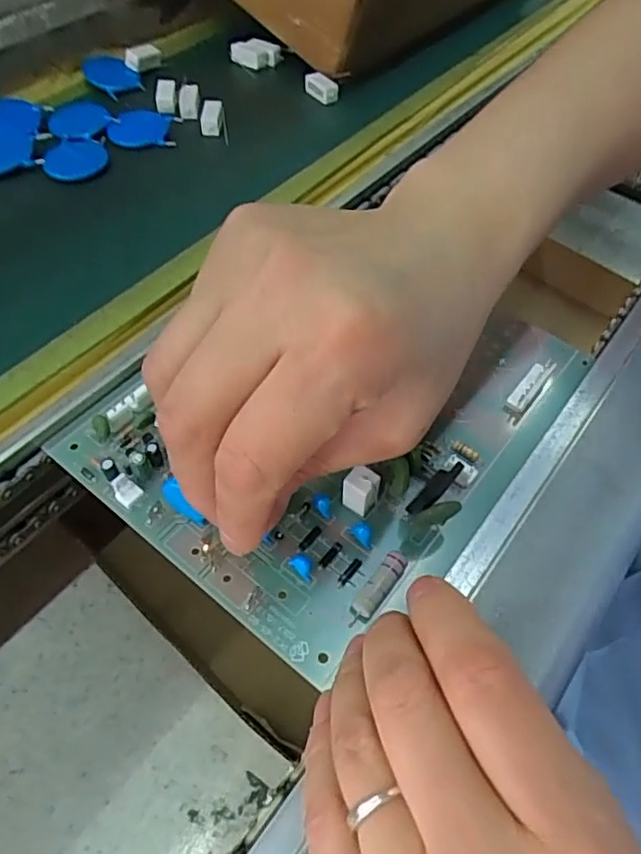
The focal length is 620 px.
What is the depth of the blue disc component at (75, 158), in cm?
32.8
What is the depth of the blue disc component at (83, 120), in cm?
34.1
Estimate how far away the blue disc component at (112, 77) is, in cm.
37.0
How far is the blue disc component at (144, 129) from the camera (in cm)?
34.4
